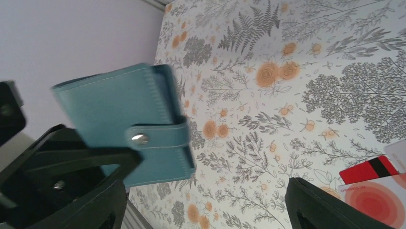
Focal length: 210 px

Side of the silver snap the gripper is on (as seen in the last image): right
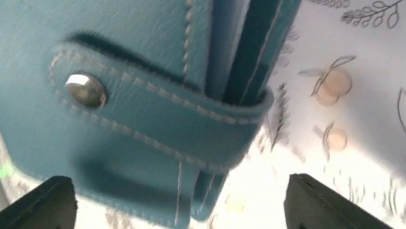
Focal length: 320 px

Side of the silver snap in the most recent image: left.
